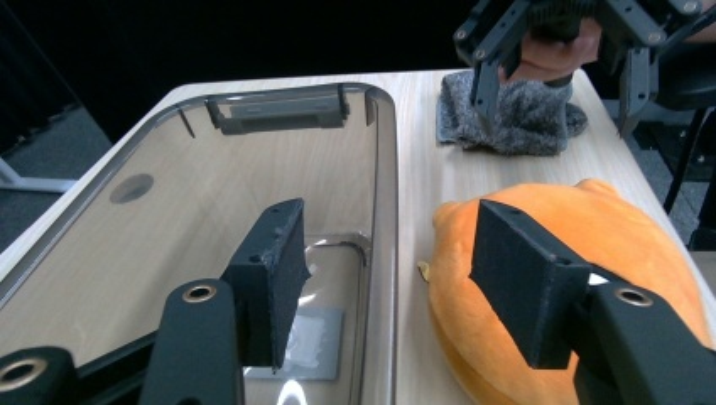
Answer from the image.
Comparing the plush at (637,240) and the point at (417,264), the smaller distance from the camera belongs to the plush at (637,240).
The cloth at (514,118) is at a depth of 36.5 cm.
The picture puts the point at (26,53) at a depth of 193.9 cm.
Looking at the point at (66,117) and the point at (551,142), the camera sits closer to the point at (551,142).
In this image, the depth of the point at (428,147) is roughly 39.0 cm.
From the cloth at (514,118) to the plush at (637,240) it is 22.7 cm.
